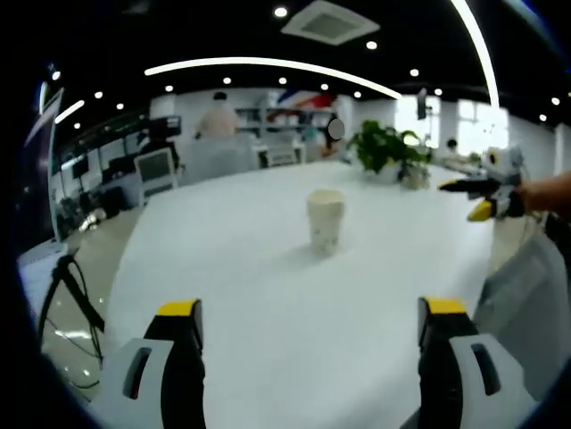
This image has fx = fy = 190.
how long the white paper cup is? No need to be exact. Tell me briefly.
It's about 124 mm long.
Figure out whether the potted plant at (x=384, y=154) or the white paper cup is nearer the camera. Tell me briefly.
I'd say the white paper cup.
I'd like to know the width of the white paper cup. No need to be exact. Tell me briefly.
I'd put it at 56 mm.
